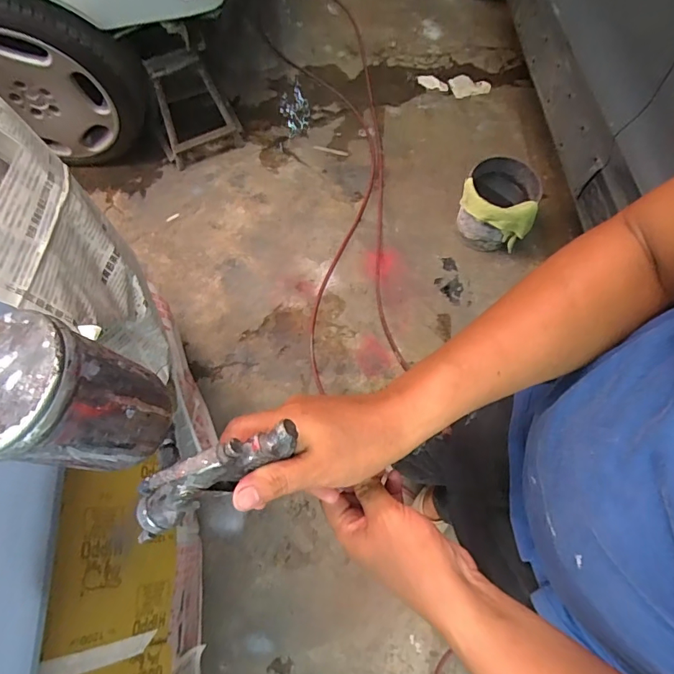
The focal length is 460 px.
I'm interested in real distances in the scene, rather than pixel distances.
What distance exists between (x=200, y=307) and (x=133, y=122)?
29.41 inches

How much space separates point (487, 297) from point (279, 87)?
4.386ft

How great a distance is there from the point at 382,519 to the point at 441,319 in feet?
4.192

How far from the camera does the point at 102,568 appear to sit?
1.580ft

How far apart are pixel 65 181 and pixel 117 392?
43.4 centimetres

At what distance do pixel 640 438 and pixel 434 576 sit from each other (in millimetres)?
163

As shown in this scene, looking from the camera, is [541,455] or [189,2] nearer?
[541,455]

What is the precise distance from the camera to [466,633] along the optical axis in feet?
0.990

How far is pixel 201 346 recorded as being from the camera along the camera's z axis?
151.6cm

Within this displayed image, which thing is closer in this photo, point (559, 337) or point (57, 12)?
point (559, 337)

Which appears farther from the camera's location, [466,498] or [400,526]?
[466,498]

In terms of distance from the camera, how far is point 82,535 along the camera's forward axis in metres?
0.481

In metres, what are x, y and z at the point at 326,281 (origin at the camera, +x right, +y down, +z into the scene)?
(-0.036, -0.196, 1.610)

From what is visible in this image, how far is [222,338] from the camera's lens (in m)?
1.528

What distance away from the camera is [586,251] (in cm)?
35.1

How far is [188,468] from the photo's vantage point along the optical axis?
0.285 metres

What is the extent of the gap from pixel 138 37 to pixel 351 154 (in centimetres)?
83.2

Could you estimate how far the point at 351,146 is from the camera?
1894 mm

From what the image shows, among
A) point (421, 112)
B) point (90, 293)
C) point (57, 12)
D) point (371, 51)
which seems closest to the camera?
point (90, 293)

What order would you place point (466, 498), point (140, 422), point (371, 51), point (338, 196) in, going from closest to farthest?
1. point (140, 422)
2. point (466, 498)
3. point (338, 196)
4. point (371, 51)

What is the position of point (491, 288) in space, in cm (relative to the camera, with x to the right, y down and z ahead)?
(53.8, -16.8, 159.1)

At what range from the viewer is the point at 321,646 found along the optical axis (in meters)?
1.215

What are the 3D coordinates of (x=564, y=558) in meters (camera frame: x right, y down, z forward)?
(0.171, 0.166, 0.342)
